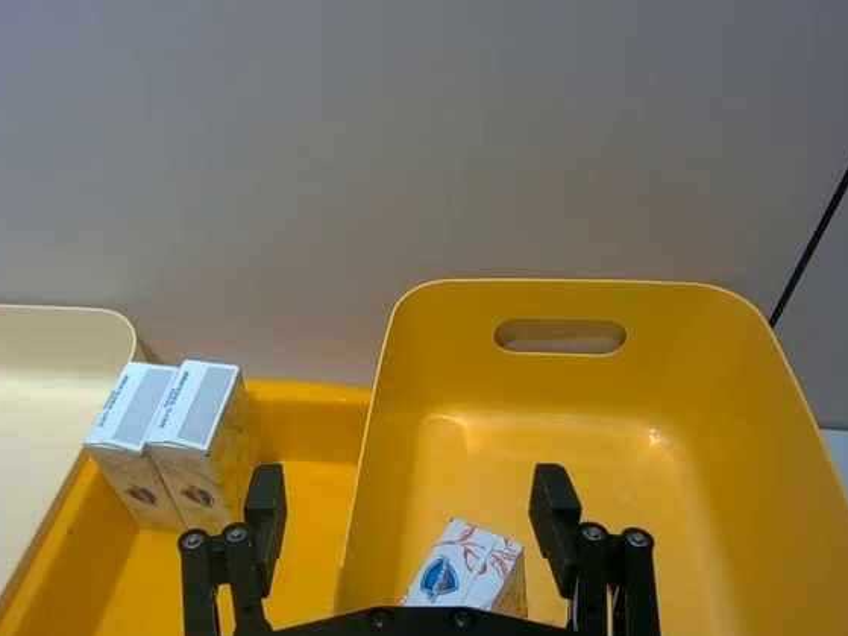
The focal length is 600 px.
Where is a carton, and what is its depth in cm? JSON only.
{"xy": [116, 440], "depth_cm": 32.0}
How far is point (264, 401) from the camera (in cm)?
37.5
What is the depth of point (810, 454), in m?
0.27
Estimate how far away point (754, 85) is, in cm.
25.6
